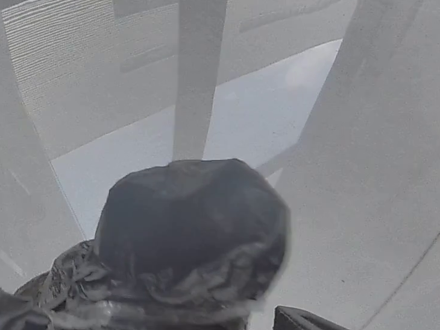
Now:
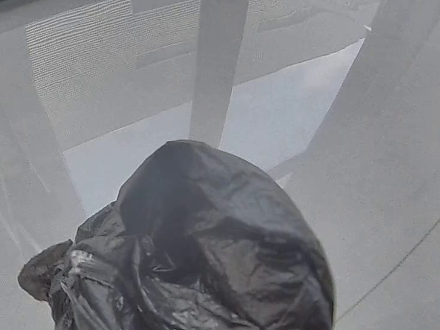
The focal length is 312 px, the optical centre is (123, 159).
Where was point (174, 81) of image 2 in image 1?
[154, 51]
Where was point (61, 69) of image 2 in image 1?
[28, 48]
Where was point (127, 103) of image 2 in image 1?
[101, 76]
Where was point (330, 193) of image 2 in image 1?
[345, 159]
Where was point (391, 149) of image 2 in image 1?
[404, 110]
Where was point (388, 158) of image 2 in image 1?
[402, 119]
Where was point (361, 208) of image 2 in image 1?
[383, 174]
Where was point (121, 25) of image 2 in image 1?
[94, 3]
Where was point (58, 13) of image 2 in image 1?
out of view
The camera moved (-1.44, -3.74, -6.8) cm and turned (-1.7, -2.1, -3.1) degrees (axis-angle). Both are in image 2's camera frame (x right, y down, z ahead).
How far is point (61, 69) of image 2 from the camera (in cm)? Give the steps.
In image 1: (28, 48)
Lens distortion: too large to triangulate
Estimated depth ≈ 53.1 cm
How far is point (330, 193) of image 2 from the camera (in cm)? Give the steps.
In image 1: (345, 159)
Lens distortion: too large to triangulate
Estimated depth ≈ 34.1 cm
